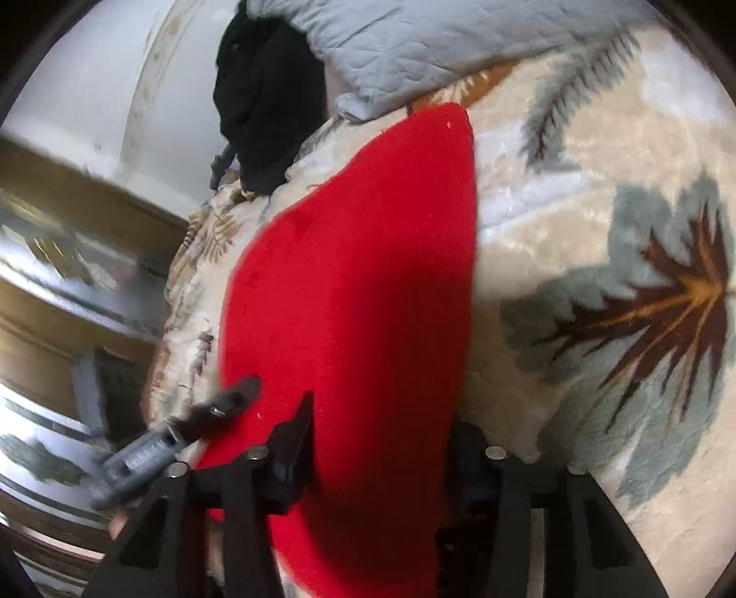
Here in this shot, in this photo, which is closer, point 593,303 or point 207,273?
point 593,303

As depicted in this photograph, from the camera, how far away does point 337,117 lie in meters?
0.34

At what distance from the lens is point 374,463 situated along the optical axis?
90 millimetres

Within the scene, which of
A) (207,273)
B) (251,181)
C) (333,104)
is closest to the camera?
(333,104)

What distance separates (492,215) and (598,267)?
0.06 m

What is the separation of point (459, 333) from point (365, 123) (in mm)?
264

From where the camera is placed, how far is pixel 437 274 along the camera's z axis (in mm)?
117

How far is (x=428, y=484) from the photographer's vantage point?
0.09m

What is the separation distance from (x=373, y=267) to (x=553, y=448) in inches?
4.12

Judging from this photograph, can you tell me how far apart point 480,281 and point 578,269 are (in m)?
0.05

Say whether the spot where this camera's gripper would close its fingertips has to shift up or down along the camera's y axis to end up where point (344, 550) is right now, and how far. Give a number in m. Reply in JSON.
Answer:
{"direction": "down", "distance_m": 0.047}

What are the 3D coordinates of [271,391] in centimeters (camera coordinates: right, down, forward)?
(-6.3, 4.2, 16.4)

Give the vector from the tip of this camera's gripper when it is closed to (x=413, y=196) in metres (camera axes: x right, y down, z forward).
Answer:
(0.019, -0.100, 0.001)

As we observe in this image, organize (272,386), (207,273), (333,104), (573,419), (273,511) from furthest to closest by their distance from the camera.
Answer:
(207,273)
(333,104)
(272,386)
(573,419)
(273,511)

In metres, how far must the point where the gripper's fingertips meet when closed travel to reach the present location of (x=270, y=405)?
0.07

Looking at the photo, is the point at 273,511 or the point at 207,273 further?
the point at 207,273

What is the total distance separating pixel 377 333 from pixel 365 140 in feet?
0.77

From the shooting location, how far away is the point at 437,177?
0.13m

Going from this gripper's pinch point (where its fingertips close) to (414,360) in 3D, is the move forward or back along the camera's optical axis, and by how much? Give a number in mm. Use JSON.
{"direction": "back", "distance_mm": 25}

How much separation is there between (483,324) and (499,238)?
4.6 cm

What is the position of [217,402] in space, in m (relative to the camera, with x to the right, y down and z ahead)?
(-0.102, 0.052, 0.161)

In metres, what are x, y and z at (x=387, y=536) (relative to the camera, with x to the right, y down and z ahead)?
(0.005, 0.078, 0.083)

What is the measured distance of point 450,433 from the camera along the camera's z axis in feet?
0.31

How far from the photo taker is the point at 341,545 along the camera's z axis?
8.0cm

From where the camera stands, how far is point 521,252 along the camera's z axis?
121 mm

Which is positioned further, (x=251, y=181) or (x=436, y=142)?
(x=251, y=181)

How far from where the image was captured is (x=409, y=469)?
91 mm
